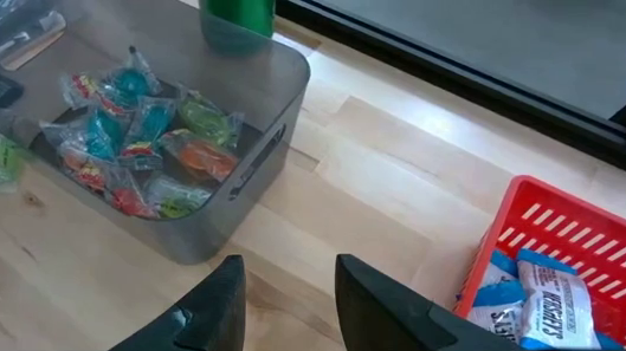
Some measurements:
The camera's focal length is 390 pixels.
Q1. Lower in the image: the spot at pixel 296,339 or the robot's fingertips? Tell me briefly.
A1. In the image, the spot at pixel 296,339 appears lower than the robot's fingertips.

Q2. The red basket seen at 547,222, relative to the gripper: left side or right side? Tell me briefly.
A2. Easy: right.

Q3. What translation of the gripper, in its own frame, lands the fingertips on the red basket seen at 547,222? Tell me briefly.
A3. Move 15.7 cm right, 3.1 cm down and 11.3 cm forward.

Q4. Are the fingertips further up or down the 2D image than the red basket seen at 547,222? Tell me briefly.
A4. The fingertips are further down in the 2D image.

